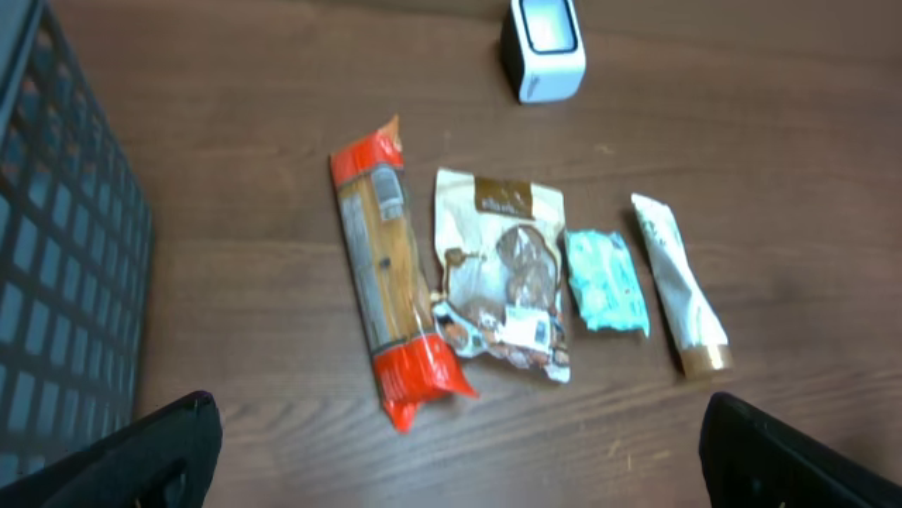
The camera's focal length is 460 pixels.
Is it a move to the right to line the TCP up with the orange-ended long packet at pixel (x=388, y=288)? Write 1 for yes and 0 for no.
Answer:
0
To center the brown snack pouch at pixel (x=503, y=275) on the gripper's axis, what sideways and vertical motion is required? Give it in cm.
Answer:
The sideways and vertical offset from the gripper's axis to the brown snack pouch at pixel (x=503, y=275) is 5.3 centimetres to the right and 15.7 centimetres down.
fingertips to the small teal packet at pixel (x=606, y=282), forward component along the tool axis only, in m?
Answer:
Something like 0.357 metres.
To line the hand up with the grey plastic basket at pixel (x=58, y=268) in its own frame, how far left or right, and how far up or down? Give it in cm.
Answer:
Aligning the claw with the grey plastic basket at pixel (x=58, y=268) in the end effector's frame takes 21.5 centimetres to the left and 4.3 centimetres down.
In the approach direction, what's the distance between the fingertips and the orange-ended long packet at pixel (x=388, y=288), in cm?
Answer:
29.3 centimetres forward.
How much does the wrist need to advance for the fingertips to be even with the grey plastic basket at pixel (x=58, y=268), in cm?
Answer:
Estimated 14.7 centimetres.
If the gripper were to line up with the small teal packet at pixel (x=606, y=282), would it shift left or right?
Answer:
Easy: right.
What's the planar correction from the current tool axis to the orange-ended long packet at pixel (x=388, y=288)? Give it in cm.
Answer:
It's 5.9 centimetres to the left and 14.0 centimetres down.
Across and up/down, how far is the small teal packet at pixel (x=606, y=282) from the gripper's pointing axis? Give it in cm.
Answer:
In the gripper's own frame, pointing the fingers straight at the small teal packet at pixel (x=606, y=282) calls for a shift of 16.4 centimetres to the right and 17.0 centimetres down.
